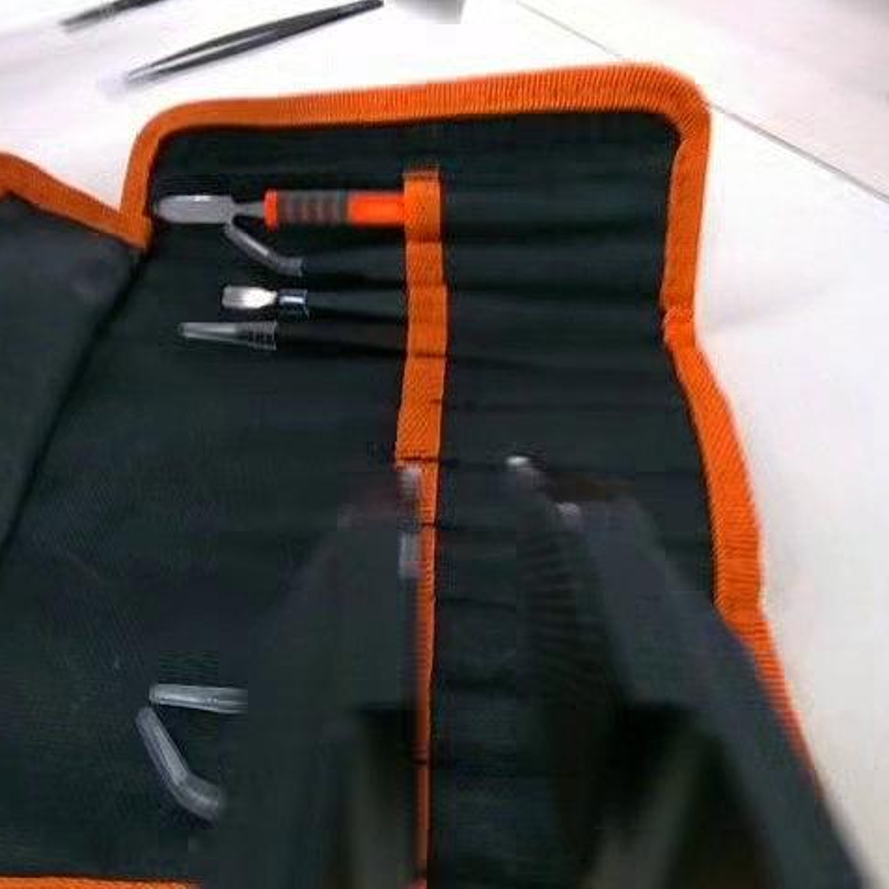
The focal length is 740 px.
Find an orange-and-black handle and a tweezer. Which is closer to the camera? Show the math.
Orange-and-black handle: at (287, 207), depth ≈ 19.7 cm
Tweezer: at (278, 30), depth ≈ 29.9 cm
Depths: 19.7 < 29.9
Closer: orange-and-black handle
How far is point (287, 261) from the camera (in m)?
0.19
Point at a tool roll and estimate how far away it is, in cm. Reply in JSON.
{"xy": [68, 502], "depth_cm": 15.2}
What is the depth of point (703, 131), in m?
0.18
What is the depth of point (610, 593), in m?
0.07
